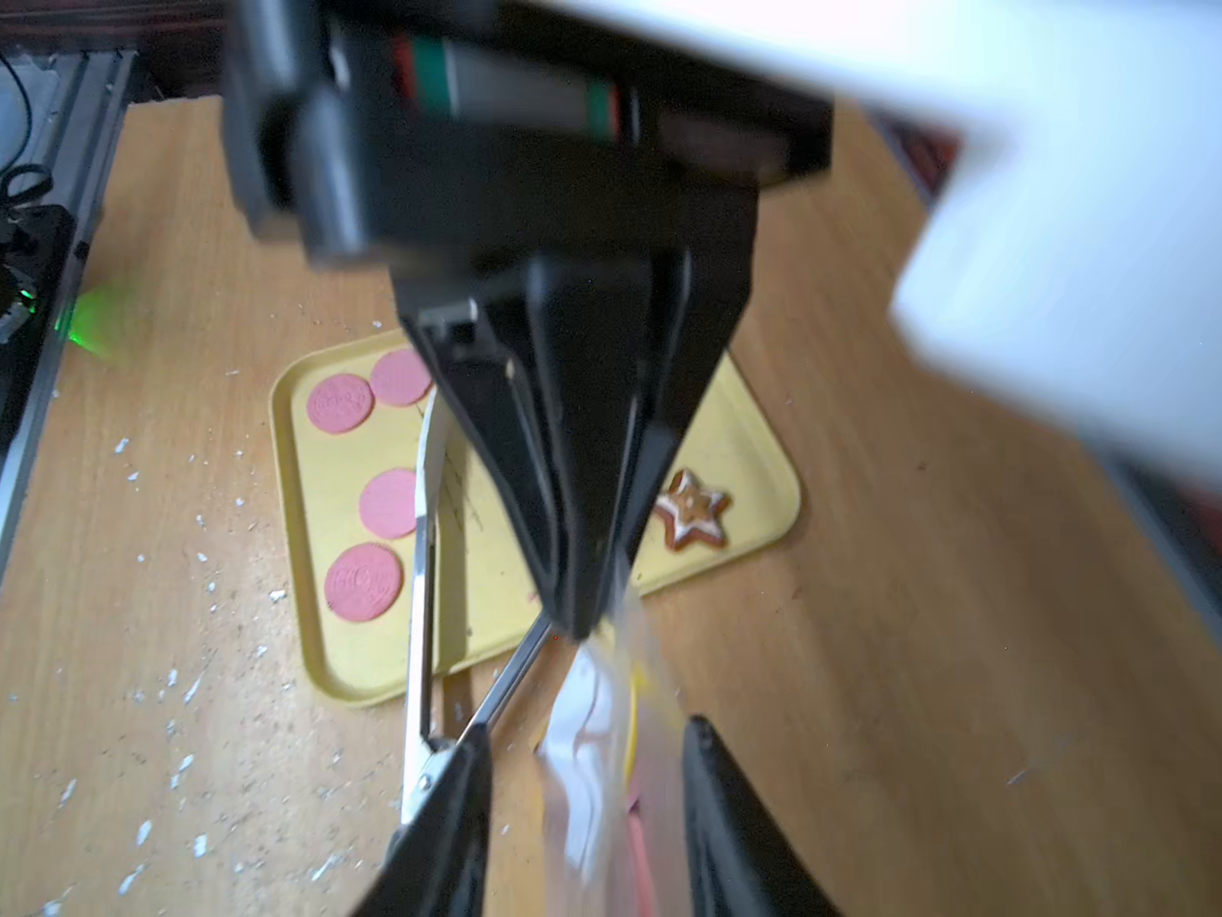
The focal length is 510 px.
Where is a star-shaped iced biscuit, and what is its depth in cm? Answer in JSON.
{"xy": [692, 507], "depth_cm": 31.8}
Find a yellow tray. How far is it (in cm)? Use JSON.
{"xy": [746, 444], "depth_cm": 34.9}
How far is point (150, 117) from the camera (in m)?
0.475
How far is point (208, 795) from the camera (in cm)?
25.8
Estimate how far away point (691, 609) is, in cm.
30.4
